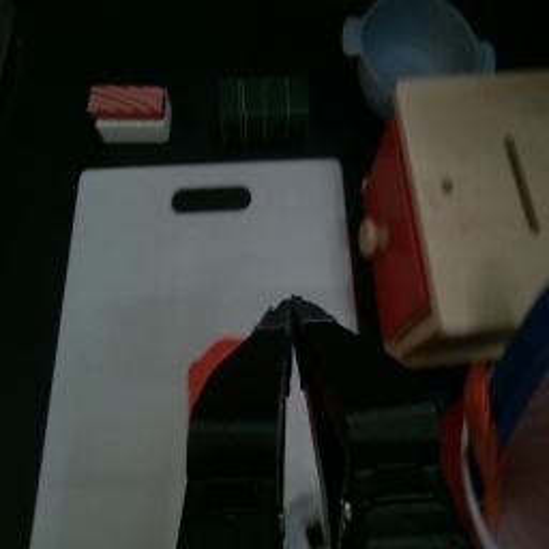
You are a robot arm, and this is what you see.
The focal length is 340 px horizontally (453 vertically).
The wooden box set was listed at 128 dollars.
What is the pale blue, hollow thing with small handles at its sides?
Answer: It looks like a bowl or small pot.
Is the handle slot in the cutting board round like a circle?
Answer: No, the slot is elongated with rounded ends.
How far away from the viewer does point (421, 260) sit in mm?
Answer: I'd say 227 millimeters.
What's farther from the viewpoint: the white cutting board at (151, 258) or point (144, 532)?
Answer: The white cutting board at (151, 258) is the more distant one.
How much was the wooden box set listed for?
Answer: 128 dollars
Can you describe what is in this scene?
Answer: A black gripper reaches over a white cutting board on a dark surface, with a red object partly hidden behind the gripper. Around the board are a wooden box with a red front, a pale blue bowl-like container, a dark green block and a small red and white item. The lighting is quite dim.
